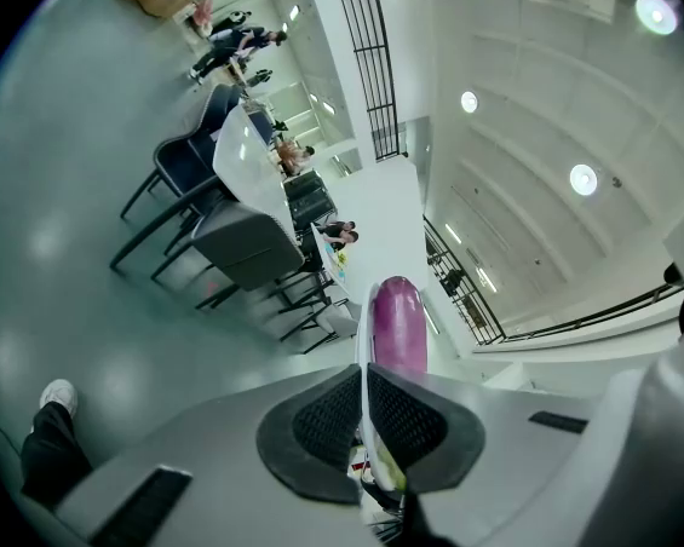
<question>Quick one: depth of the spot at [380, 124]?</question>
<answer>approx. 14.0 ft</answer>
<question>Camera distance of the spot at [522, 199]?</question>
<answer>approx. 12.2 ft</answer>
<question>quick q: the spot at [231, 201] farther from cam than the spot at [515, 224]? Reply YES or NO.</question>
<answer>NO</answer>
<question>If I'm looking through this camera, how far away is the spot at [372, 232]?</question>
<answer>approx. 13.4 ft</answer>
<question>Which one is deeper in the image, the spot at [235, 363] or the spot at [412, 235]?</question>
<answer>the spot at [412, 235]</answer>
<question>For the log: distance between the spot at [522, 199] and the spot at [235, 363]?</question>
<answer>approx. 23.6 ft</answer>
